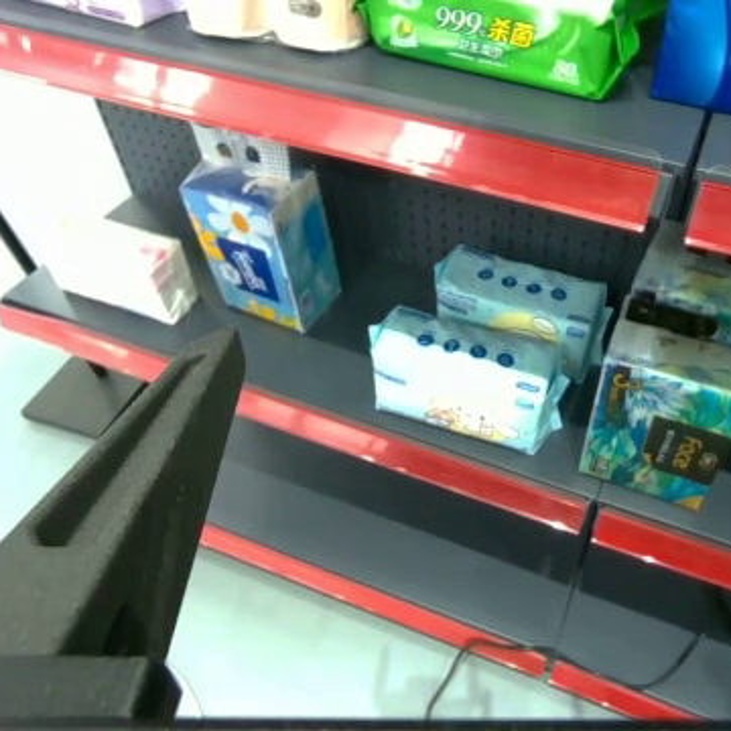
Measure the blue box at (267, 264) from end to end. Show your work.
Real size ~ 19.2 cm
Endpoints: (245, 173), (282, 325)
Apparent size = sqrt((282 - 245)**2 + (325 - 173)**2) = 156 px
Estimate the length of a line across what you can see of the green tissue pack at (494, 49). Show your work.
Real size ~ 18.3 cm
Endpoints: (384, 49), (636, 49)
Apparent size = 636 - 384 = 252 px
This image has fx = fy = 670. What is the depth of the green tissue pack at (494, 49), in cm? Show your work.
Distance from the camera = focal length * real size / apparent size = 670 * 18.3 / 252 = 48.7 cm
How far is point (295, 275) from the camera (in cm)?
79.2
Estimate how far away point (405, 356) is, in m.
0.71
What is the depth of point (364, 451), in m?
0.77
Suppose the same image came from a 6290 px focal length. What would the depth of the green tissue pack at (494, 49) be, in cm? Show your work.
Distance from the camera = focal length * real size / apparent size = 6290 * 18.3 / 252 = 456.8 cm
